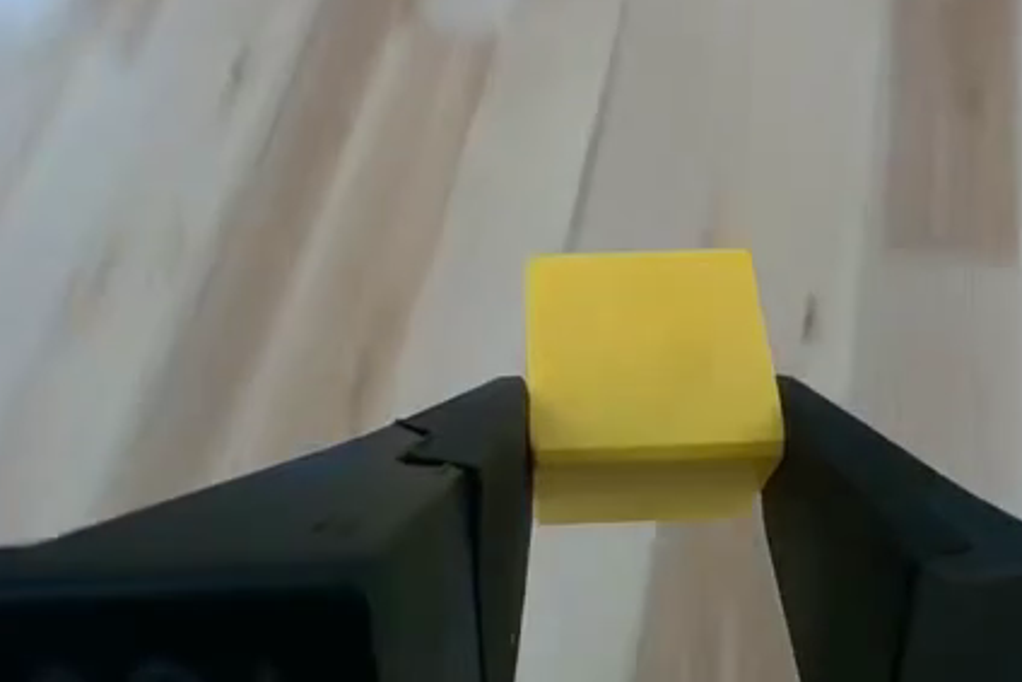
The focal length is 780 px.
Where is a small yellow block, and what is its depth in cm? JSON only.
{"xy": [654, 336], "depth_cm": 9.9}
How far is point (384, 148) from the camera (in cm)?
27.7
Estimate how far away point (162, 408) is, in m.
0.250
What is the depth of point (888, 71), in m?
0.257
